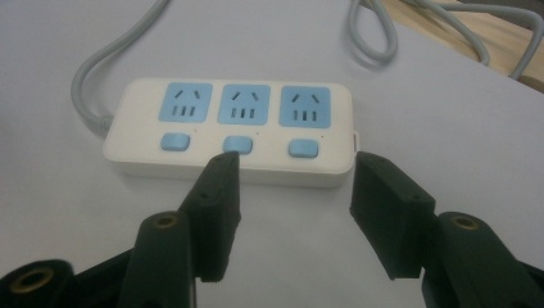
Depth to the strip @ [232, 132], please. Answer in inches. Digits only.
7.3
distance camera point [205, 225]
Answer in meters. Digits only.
0.072
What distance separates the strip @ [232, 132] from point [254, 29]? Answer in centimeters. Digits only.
13.8
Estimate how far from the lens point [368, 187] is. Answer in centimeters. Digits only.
8.9
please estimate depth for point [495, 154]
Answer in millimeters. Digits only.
205
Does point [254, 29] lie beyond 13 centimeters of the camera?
yes
